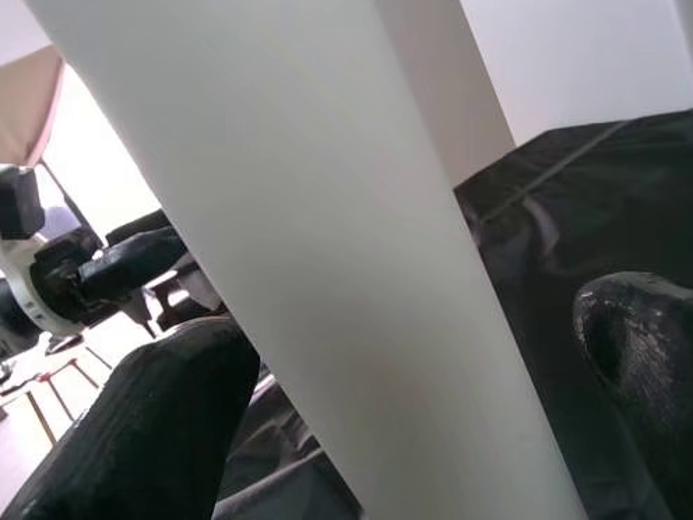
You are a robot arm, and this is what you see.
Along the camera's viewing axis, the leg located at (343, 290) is 7.0 centimetres out.
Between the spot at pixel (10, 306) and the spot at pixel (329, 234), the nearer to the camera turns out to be the spot at pixel (329, 234).
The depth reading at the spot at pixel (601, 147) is 75.7 centimetres.
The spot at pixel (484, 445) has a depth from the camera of 8.1 centimetres.
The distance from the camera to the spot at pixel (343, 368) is 7.4 centimetres.
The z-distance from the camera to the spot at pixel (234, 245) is 6.9 centimetres.
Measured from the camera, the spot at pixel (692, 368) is 6.9 centimetres away.
